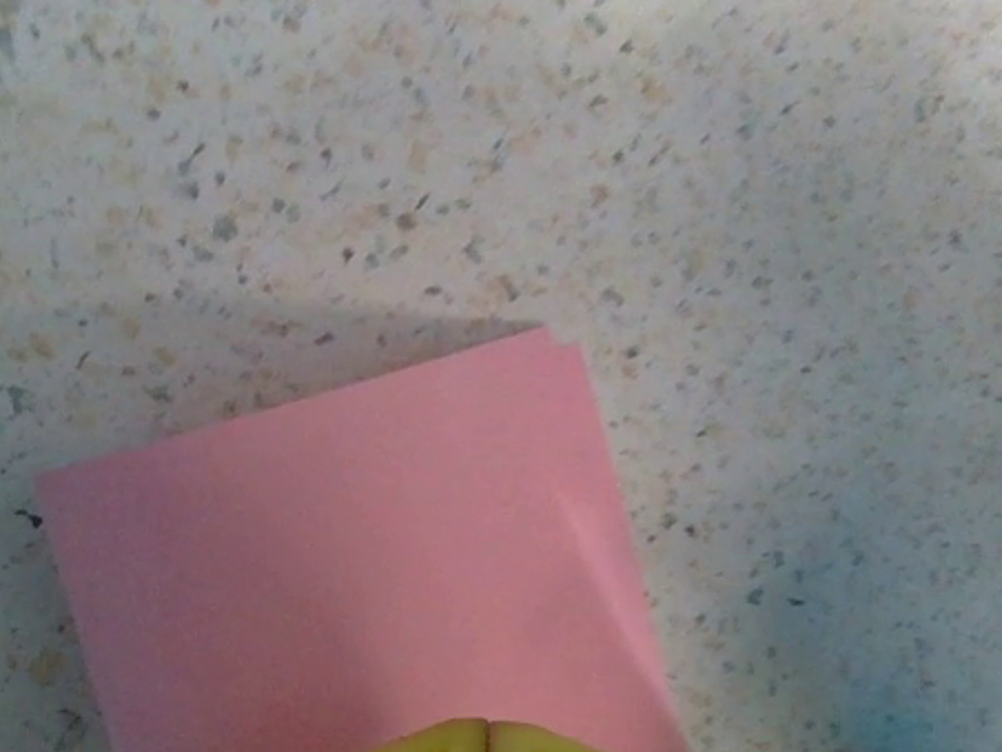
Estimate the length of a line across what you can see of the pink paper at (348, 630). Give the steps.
Real span ≈ 9.0 cm
Edge pixels: (101, 701), (632, 549)
Span in pixels = sqrt((632 - 101)^2 + (701 - 549)^2) = 552 px
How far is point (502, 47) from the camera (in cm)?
15.0
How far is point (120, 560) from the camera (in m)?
0.115
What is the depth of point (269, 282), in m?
0.127
